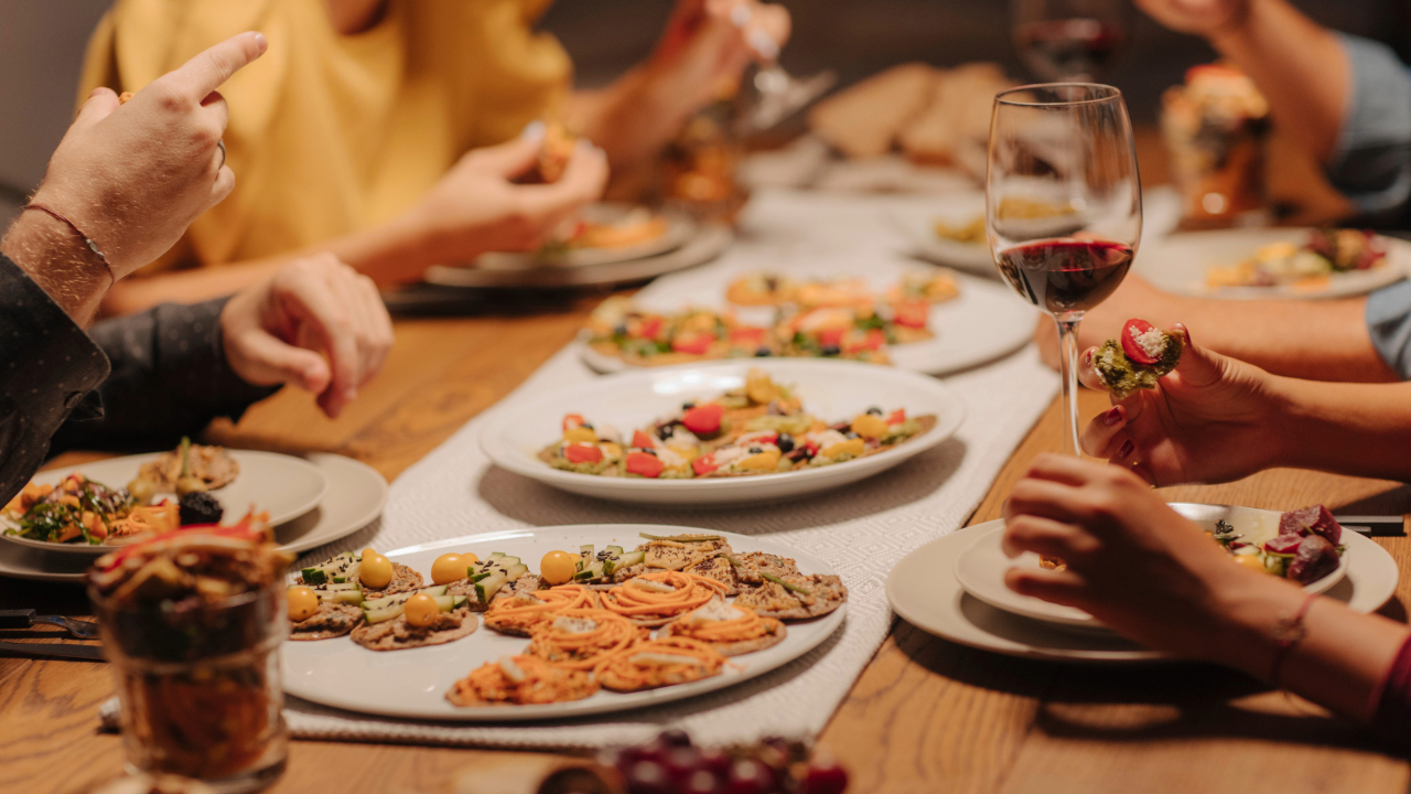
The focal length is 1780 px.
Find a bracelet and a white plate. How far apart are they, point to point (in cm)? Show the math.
Bracelet: pixel (1289, 636), depth ≈ 85.8 cm
White plate: pixel (453, 660), depth ≈ 95.1 cm
Offset across the image ≈ 41.8 cm
Depth offset = 95.1 - 85.8 = 9.3 cm
Straight-line distance = sqrt(offset across the image^2 + depth offset^2) = sqrt(41.8^2 + 9.3^2) = 42.8 cm
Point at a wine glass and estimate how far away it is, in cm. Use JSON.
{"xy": [1064, 205], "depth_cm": 107.9}
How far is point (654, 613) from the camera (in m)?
0.97
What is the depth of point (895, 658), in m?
0.96
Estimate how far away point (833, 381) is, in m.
1.39
